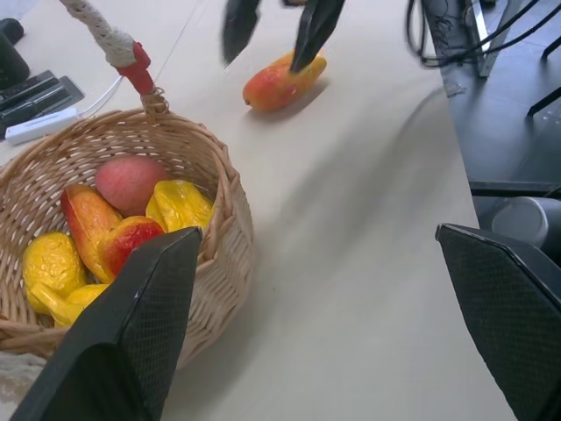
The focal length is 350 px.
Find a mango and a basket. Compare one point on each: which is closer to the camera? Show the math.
Mango: at (135, 230), depth ≈ 24.5 cm
Basket: at (67, 158), depth ≈ 28.9 cm
Comparison: 24.5 < 28.9
Closer to the camera: mango
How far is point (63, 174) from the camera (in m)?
0.291
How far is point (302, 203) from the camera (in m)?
0.330
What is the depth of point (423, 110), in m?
0.387
